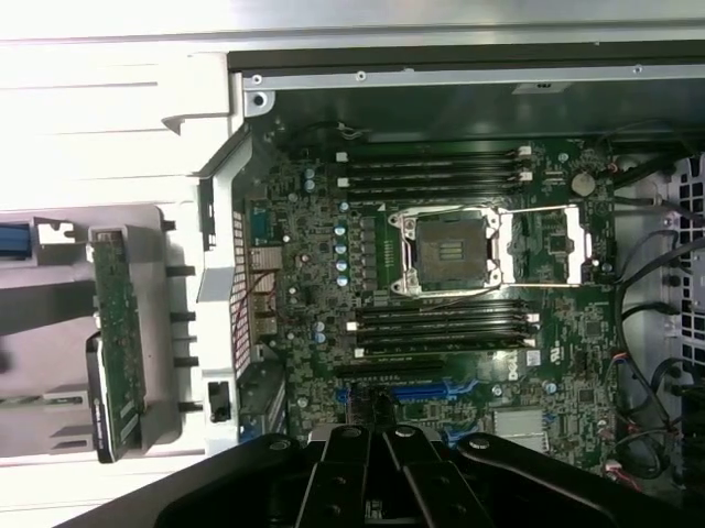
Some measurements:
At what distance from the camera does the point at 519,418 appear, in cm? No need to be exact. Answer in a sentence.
The point at 519,418 is at a depth of 36 centimetres.
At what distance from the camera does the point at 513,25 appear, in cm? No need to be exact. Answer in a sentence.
The point at 513,25 is at a depth of 37 centimetres.
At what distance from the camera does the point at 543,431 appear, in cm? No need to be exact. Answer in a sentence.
The point at 543,431 is at a depth of 37 centimetres.
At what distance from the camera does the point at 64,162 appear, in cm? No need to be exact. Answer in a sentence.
The point at 64,162 is at a depth of 37 centimetres.
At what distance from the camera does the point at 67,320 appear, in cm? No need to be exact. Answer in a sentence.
The point at 67,320 is at a depth of 33 centimetres.
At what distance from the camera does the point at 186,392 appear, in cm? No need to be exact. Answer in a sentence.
The point at 186,392 is at a depth of 38 centimetres.
